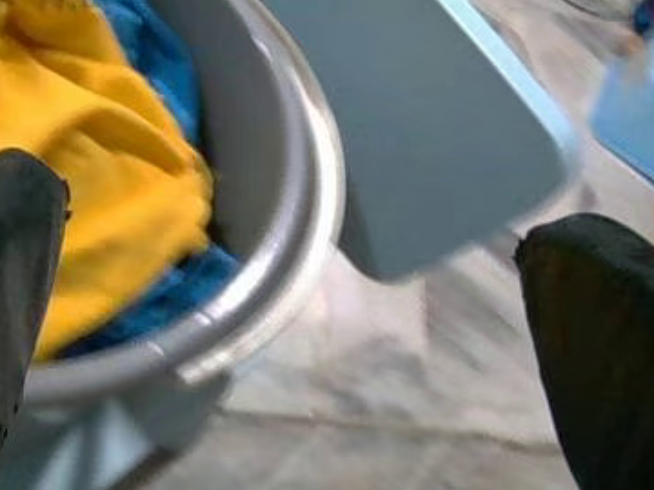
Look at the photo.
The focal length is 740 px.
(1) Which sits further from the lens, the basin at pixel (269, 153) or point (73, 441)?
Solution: Point (73, 441).
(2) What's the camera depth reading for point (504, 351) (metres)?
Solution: 1.154 metres.
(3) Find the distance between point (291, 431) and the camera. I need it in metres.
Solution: 0.936 metres.
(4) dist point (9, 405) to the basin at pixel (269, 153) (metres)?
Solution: 0.345 metres.
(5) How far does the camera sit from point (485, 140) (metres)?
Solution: 0.436 metres.
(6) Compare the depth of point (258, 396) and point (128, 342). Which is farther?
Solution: Point (258, 396).
